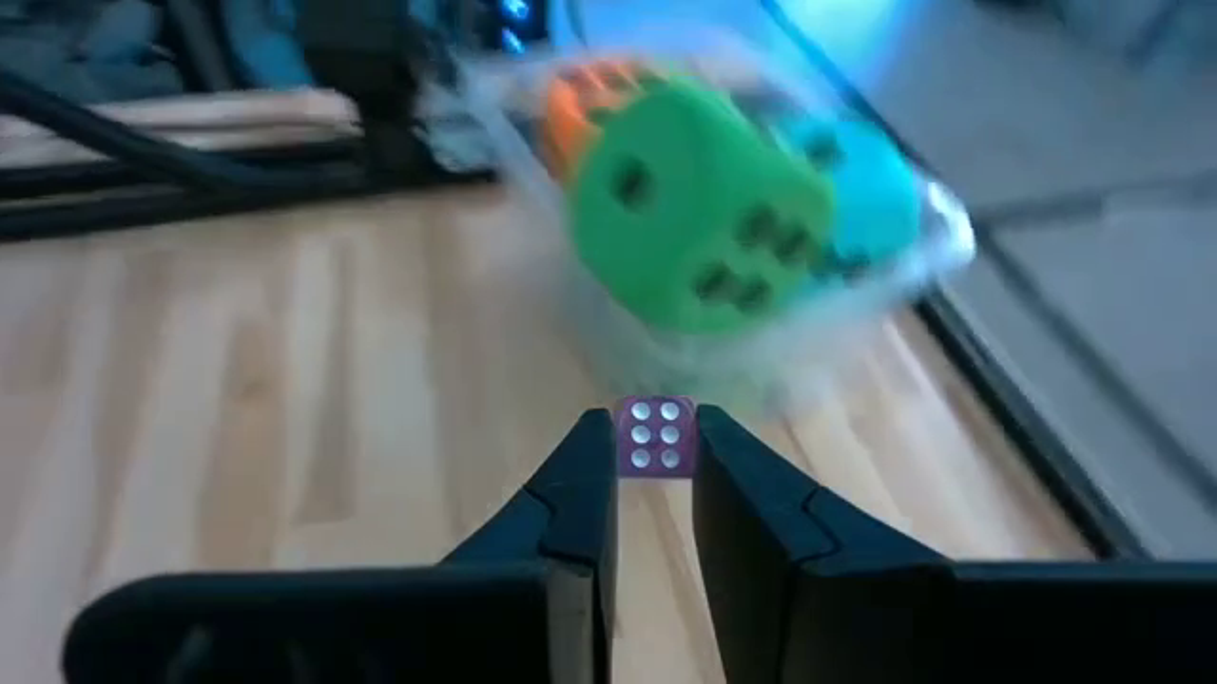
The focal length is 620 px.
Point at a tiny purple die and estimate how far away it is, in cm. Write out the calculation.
Pixel: (656, 418)
Endpoints: (656, 398), (656, 475)
Span in pixels = 475 − 398 = 77 px
Real span ≈ 1.3 cm
Distance from the camera = focal length × real span ÷ span in pixels = 620 × 1.3 ÷ 77 = 10.5 cm
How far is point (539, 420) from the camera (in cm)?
39.2
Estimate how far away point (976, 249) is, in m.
1.763
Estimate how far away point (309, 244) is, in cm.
48.1
